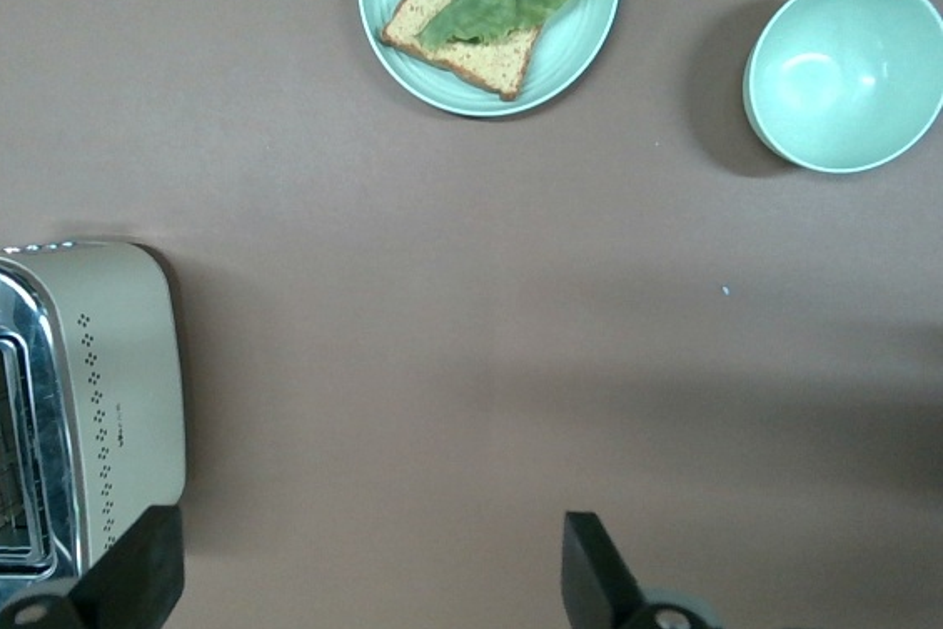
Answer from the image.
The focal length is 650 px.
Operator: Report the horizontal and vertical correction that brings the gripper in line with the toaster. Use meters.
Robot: left 0.218, then up 0.016
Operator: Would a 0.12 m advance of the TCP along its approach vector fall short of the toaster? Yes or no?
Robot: yes
